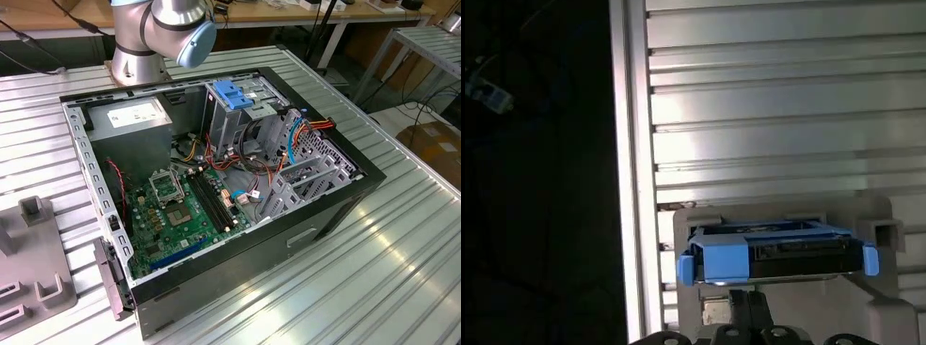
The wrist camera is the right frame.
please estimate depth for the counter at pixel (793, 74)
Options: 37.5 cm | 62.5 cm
37.5 cm

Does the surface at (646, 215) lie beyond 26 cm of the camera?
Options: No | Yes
Yes

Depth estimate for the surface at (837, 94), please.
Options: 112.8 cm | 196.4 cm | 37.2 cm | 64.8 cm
37.2 cm

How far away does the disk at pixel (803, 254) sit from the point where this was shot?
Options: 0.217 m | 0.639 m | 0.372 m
0.217 m

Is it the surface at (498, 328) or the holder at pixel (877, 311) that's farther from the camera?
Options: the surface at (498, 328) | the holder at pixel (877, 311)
the surface at (498, 328)

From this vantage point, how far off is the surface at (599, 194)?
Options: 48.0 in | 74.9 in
48.0 in

